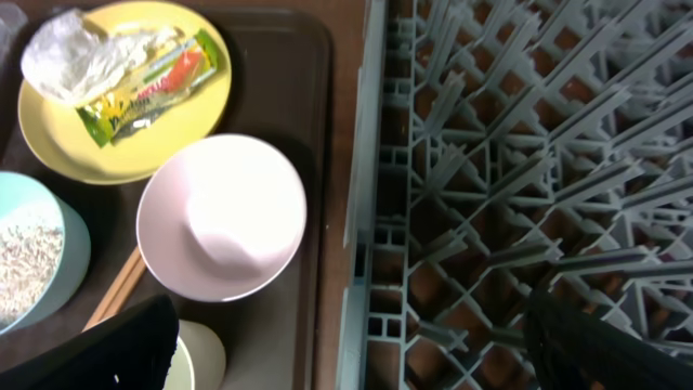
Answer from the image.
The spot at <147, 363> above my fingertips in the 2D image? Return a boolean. False
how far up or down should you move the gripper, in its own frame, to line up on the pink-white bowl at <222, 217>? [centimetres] down 6.6
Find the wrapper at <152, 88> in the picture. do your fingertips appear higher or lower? Lower
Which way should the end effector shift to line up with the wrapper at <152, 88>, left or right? left
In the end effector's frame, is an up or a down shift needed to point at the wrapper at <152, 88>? up
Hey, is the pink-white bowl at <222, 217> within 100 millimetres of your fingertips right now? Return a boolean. False
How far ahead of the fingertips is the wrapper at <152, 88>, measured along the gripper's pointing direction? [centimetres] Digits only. 25.1
